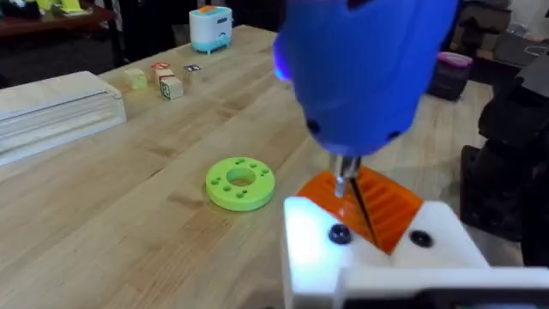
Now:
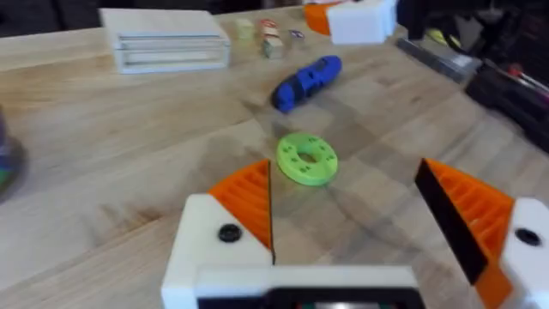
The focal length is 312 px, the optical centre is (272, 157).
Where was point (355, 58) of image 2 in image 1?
[256, 74]
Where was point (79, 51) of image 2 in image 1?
out of view
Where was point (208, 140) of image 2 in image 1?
[124, 203]
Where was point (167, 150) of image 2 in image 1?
[76, 233]
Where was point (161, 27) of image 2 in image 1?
[32, 101]
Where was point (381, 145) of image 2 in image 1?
[309, 144]
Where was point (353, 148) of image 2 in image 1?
[285, 156]
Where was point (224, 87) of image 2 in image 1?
[128, 142]
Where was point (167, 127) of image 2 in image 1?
[70, 207]
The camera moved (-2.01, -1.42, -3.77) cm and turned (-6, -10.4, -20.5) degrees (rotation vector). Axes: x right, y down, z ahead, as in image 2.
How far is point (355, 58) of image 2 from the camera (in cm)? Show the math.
Same point in image 1: (256, 74)
Lens distortion: small
Corrected for the turn = (256, 74) rotated by (6, 10.4, 20.5) degrees = (350, 47)
Shift in y = 47 - 58 = -11 px
Pixels from centre = 47 - 157 = -110 px
Depth = (focal length · move down - pixels from centre · move ahead) / shift = (312 · (-1.42) - (-110) · (-3.77)) / (-11) = (-443.04 - 414.7) / (-11) = -857.74 / (-11) = 78.0 cm
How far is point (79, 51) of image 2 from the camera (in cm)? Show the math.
Same point in image 1: out of view, so can't triangulate
Estimated depth ≈ 52.9 cm
